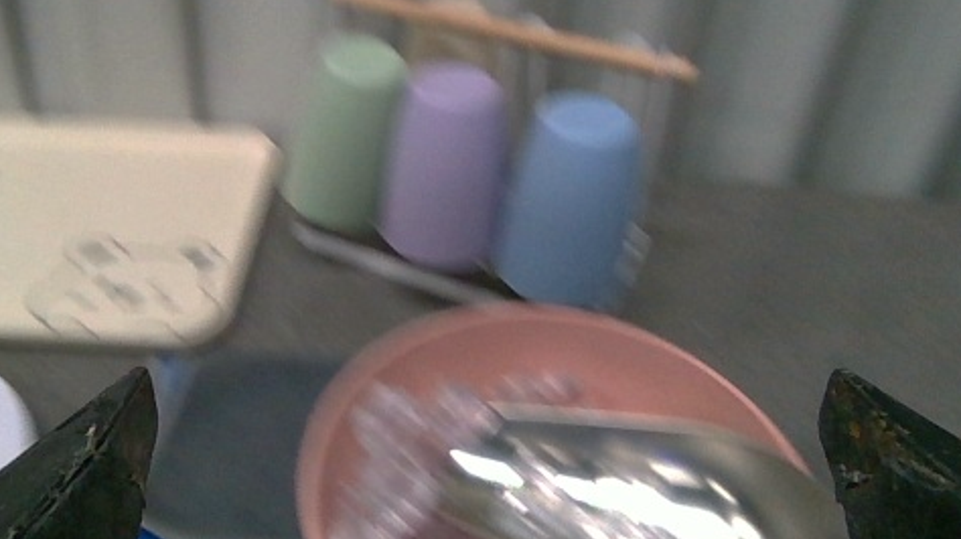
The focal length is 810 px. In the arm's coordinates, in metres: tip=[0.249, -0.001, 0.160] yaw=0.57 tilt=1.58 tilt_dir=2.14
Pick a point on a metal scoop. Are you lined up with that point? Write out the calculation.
Metal scoop: at (682, 521)
Going straight down, the gripper lands: below the picture
Gap right in the picture ~ 0.100 m
Gap up in the picture ~ 0.132 m
Picture right, in the arm's axes = (cos(yaw), sin(yaw)) = (cos(0.57), sin(0.57)) = (0.842, 0.540)
Picture up, in the arm's axes = (-sin(yaw), cos(yaw)) = (-0.540, 0.842)
Move = gap right * picture right + gap up * picture up = 0.100 * (0.842, 0.540) + 0.132 * (-0.540, 0.842) = (0.013, 0.165) m
Goal = tip + move = (0.249, -0.001) + (0.013, 0.165) = (0.262, 0.164) m
Distance to move = sqrt(0.013**2 + 0.165**2) = 0.166 m
Lined up (within 0.02 m)? 0.166 >= 0.02, so no
